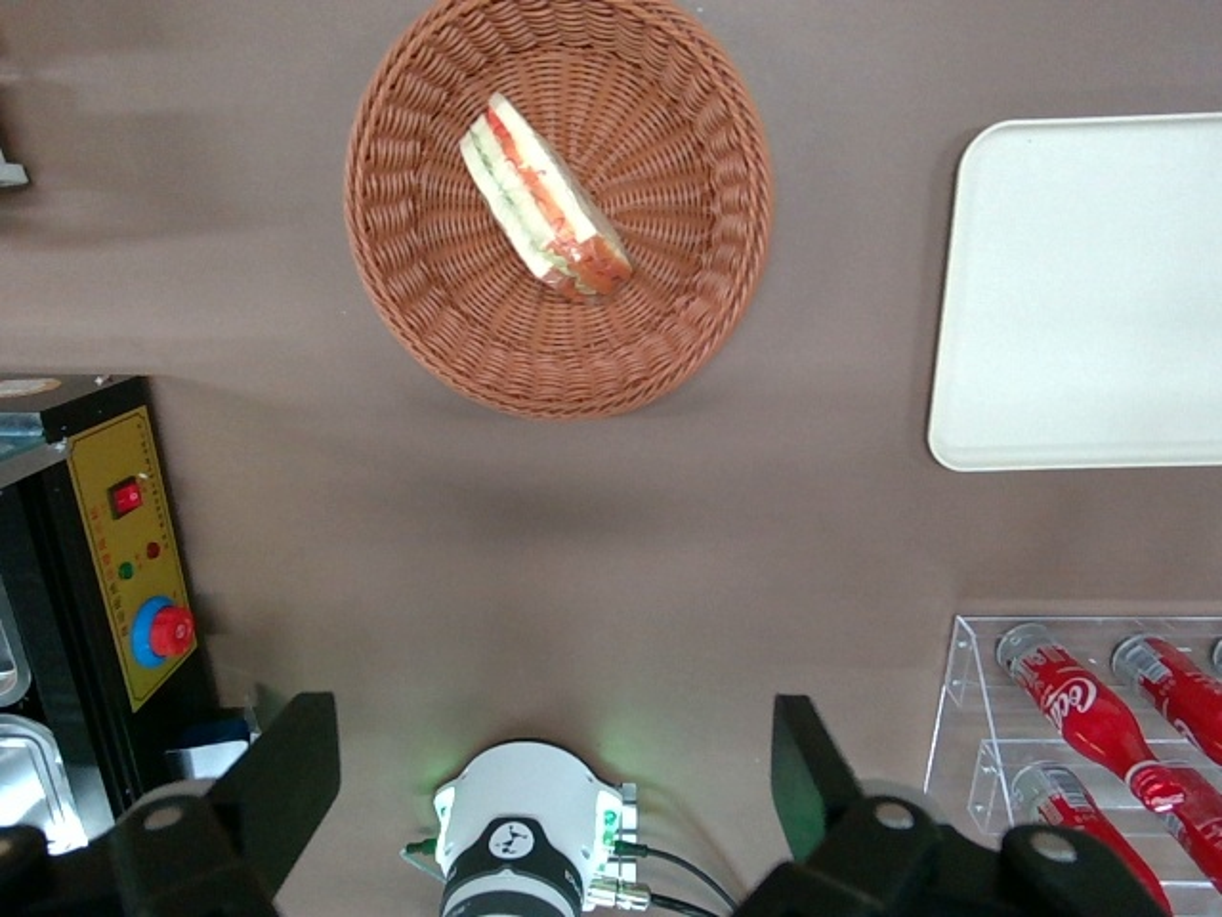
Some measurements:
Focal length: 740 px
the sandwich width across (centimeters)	5.3
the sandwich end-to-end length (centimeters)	15.0
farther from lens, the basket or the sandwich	basket
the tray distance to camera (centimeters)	56.7
